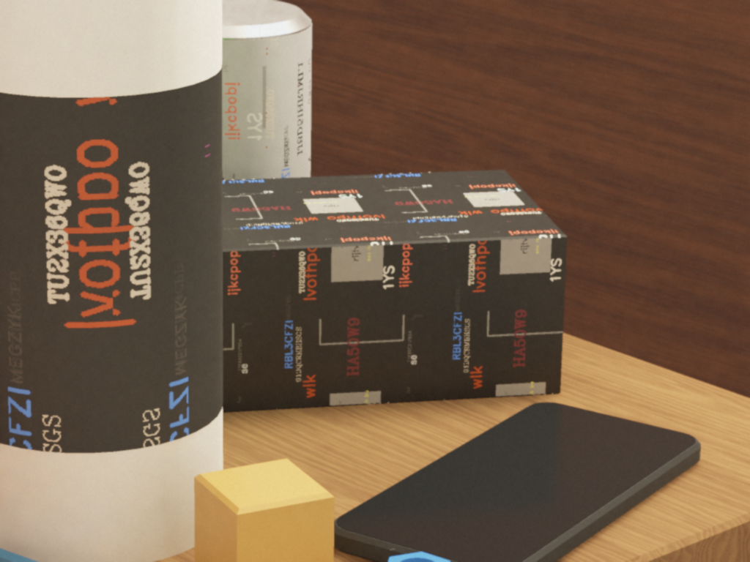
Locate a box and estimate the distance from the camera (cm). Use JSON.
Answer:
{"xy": [388, 290], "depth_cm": 91.8}

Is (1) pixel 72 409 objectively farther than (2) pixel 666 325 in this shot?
No

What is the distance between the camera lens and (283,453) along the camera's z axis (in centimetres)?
88.3

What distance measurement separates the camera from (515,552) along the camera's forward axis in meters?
0.79

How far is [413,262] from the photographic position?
917 mm

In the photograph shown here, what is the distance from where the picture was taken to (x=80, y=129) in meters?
0.74

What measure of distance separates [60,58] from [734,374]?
694mm

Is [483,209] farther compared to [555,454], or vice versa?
[483,209]

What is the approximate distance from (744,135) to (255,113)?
1.297ft

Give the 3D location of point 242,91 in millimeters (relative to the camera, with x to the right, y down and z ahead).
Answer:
(-54, -77, 1001)

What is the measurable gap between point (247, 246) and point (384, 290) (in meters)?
0.06

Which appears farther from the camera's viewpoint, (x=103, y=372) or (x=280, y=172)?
(x=280, y=172)

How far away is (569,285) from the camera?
4.711 feet

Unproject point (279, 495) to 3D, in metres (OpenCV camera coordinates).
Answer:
(-0.030, 0.067, 0.762)

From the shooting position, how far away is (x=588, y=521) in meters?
0.81

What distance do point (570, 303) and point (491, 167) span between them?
0.317 ft

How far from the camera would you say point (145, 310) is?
766 mm

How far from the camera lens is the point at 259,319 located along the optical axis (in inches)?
35.89
